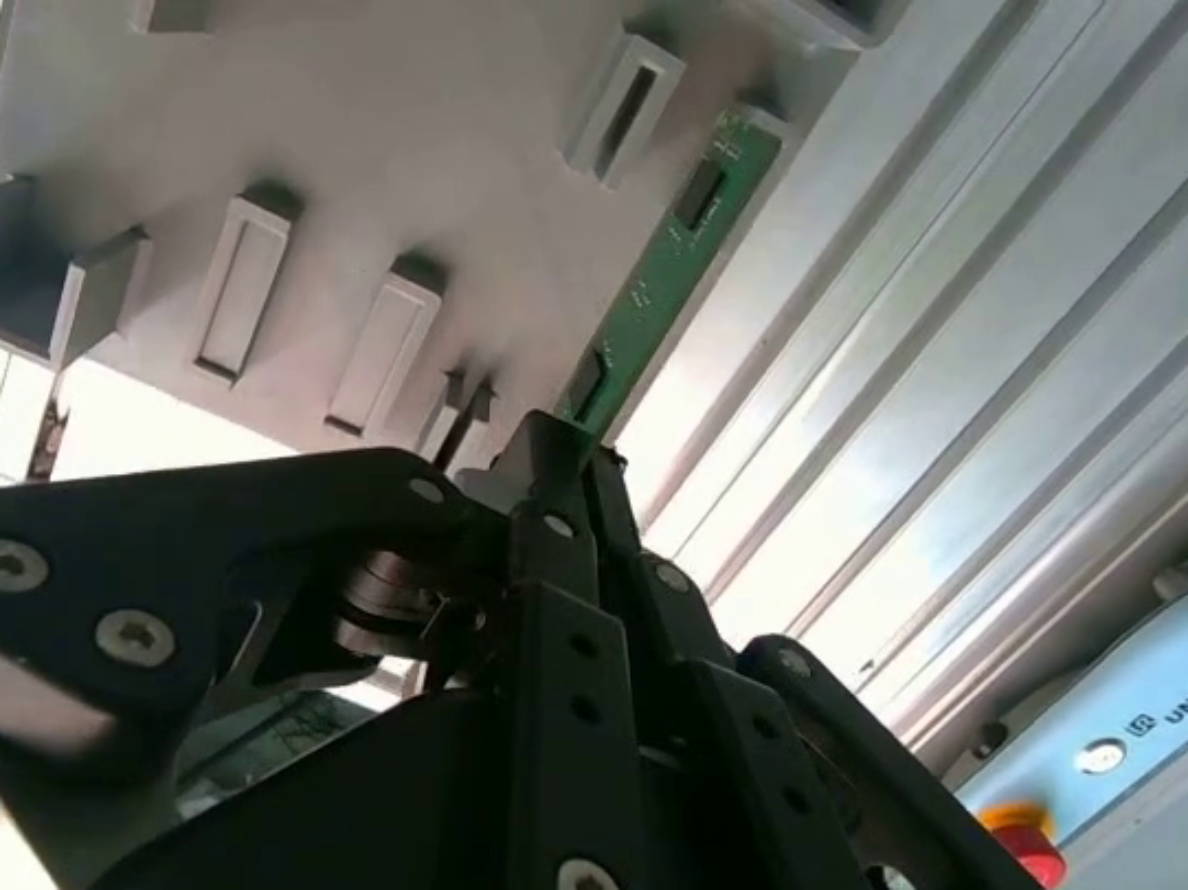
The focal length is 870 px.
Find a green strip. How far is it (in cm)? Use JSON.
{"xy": [743, 148], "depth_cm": 15.8}
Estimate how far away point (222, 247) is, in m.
0.251
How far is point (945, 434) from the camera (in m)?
0.295
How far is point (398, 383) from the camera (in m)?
0.273
